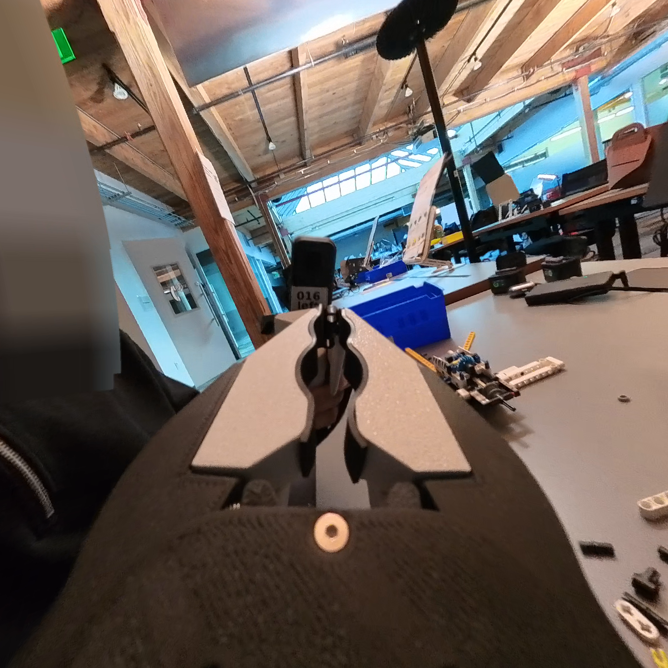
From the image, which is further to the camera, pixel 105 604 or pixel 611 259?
pixel 611 259

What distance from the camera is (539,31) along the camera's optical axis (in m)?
4.522

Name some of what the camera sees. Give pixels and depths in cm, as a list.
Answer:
- timber post [183,159]: 178.7 cm

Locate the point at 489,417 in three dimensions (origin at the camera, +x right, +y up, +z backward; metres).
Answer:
(0.173, -0.094, -0.322)

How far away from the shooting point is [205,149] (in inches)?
175.96

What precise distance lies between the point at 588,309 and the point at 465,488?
59.4cm

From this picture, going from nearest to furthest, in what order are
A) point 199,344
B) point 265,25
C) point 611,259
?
1. point 265,25
2. point 611,259
3. point 199,344

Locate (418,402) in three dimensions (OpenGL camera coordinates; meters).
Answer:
(0.023, -0.019, -0.081)

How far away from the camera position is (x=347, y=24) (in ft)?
6.669

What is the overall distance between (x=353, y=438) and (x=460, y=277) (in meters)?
1.117

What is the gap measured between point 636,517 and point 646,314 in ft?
1.190

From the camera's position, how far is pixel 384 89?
14.380 ft

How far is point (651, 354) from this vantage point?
1.067 ft

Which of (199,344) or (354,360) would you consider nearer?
(354,360)

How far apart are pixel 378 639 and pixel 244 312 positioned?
2.070m

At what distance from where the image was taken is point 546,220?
219.8 centimetres

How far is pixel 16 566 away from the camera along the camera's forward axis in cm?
18.3

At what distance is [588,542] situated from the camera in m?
0.176
